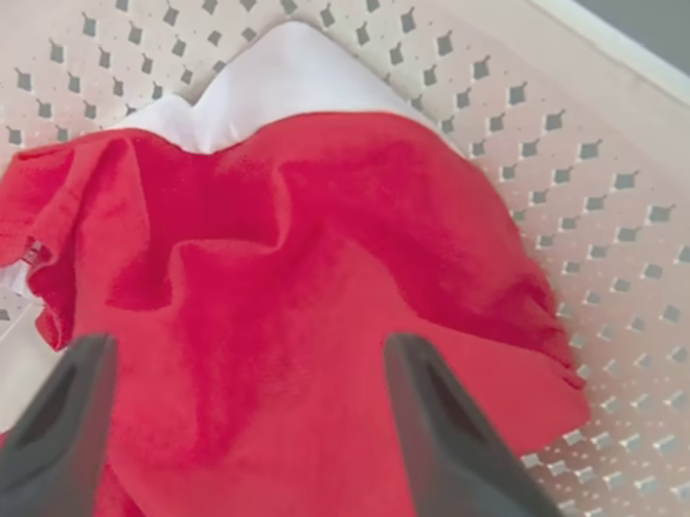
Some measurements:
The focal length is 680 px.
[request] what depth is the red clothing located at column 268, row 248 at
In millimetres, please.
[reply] 182 mm
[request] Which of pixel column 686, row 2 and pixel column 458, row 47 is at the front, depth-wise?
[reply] pixel column 458, row 47
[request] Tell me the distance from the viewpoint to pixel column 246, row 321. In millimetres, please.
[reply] 177 mm
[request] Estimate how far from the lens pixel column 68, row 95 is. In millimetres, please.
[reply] 202 mm
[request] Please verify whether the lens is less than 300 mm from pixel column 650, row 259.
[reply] yep
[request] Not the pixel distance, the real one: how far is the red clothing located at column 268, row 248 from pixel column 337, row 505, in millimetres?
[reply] 68 mm
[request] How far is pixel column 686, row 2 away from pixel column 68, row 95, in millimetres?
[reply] 300 mm
